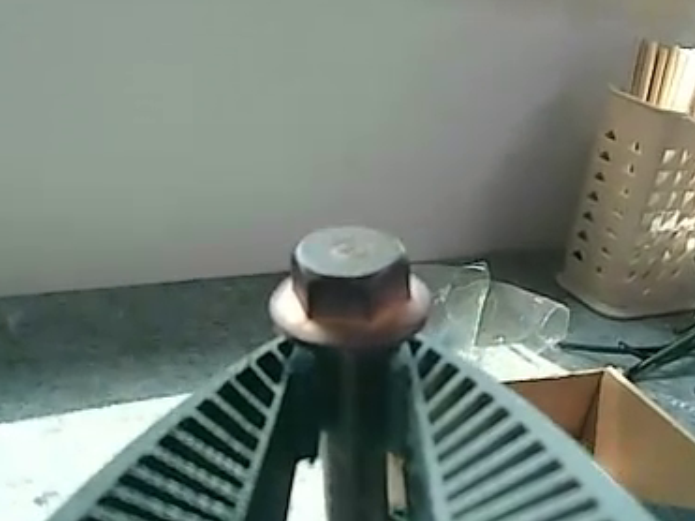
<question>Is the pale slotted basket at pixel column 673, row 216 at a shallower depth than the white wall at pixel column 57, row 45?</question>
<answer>no</answer>
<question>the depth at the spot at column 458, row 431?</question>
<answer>103 millimeters.</answer>
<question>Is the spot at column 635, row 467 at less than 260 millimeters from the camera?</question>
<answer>no</answer>
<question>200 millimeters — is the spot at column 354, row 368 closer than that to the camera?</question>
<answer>yes</answer>
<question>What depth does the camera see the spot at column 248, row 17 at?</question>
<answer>496 millimeters from the camera.</answer>
